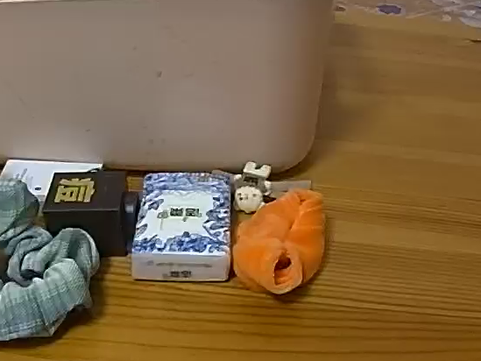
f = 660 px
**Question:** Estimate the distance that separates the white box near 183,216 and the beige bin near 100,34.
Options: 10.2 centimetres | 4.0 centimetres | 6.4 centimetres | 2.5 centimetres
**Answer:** 10.2 centimetres

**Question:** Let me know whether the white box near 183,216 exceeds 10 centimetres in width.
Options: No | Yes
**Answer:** No

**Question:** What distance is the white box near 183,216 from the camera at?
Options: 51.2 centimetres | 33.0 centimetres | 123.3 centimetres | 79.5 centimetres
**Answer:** 33.0 centimetres

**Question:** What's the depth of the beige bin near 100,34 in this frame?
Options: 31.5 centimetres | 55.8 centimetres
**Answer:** 31.5 centimetres

